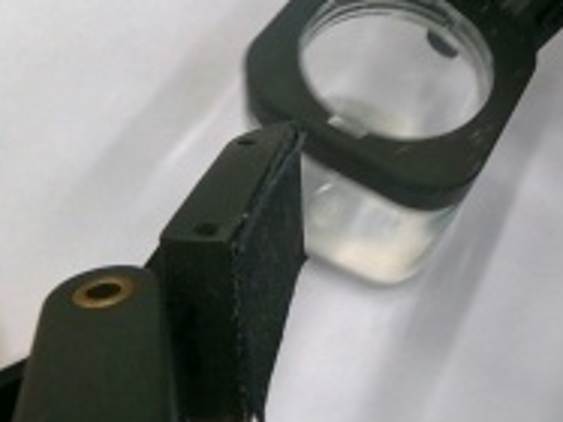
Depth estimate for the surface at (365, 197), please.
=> about 187 mm
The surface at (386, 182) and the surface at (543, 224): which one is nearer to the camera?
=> the surface at (386, 182)
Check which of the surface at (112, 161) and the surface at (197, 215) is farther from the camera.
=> the surface at (112, 161)
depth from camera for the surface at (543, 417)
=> about 223 mm
